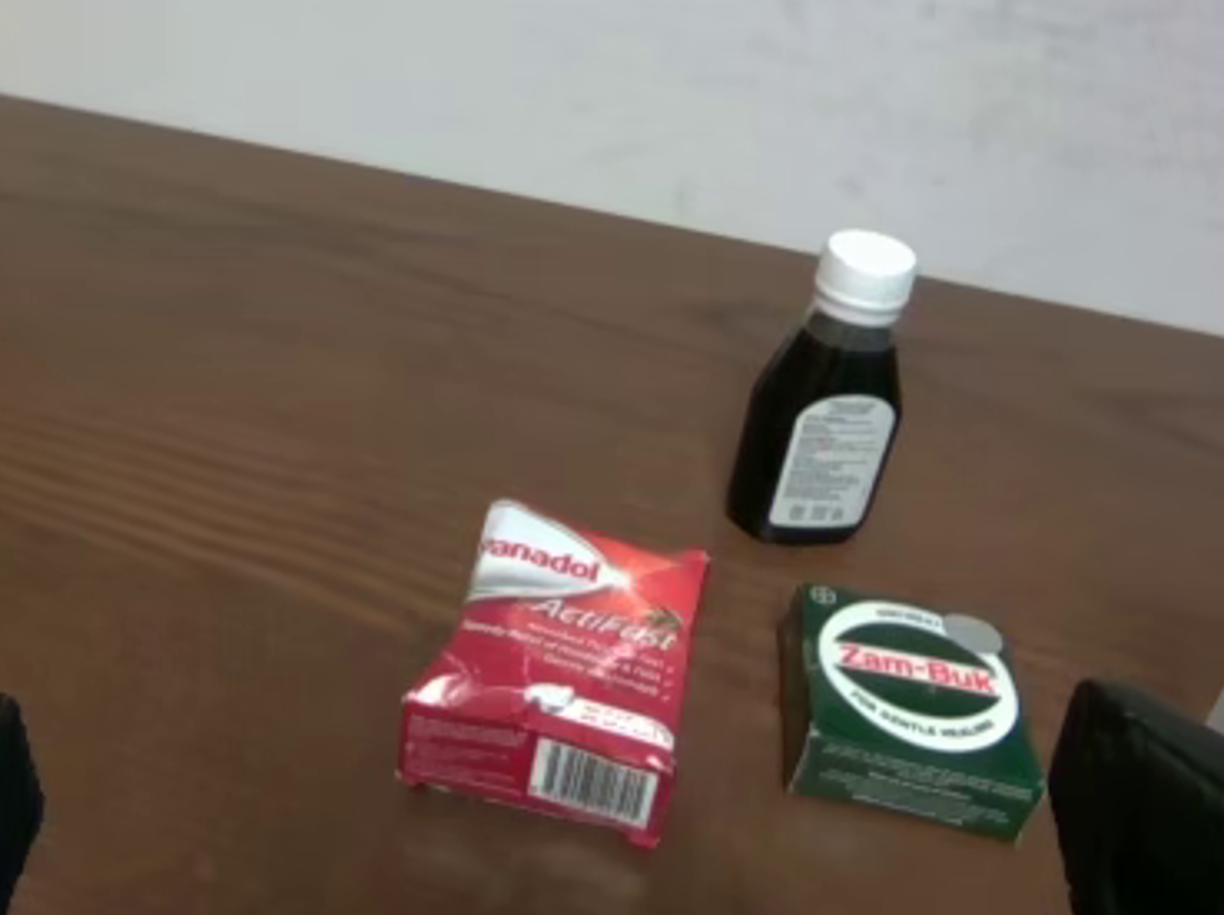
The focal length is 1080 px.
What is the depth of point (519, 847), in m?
0.27
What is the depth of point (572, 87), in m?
0.60
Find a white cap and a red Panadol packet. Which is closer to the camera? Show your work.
White cap: at (867, 263), depth ≈ 33.5 cm
Red Panadol packet: at (545, 701), depth ≈ 26.7 cm
Compare the depths: 26.7 < 33.5
Answer: red Panadol packet
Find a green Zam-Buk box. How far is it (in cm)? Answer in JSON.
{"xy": [903, 724], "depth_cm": 28.6}
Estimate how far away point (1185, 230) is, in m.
0.55
